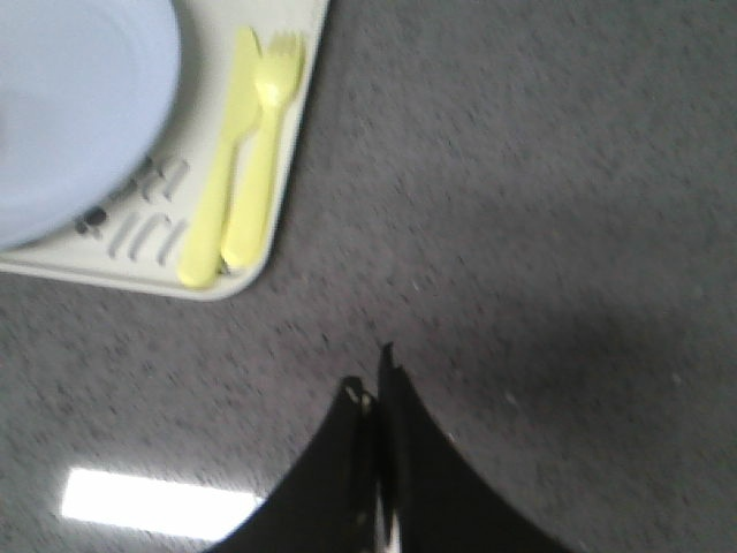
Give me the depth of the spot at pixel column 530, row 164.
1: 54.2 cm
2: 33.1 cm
2
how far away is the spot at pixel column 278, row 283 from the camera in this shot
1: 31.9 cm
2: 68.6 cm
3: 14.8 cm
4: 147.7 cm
1
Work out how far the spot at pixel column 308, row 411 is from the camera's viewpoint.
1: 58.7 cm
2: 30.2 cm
2
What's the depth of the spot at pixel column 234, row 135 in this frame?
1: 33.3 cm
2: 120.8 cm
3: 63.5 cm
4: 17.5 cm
1
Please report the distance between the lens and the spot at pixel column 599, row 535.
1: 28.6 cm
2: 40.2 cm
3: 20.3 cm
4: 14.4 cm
1
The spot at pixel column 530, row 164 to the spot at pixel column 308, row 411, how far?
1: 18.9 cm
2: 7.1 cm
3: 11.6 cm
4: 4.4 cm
1
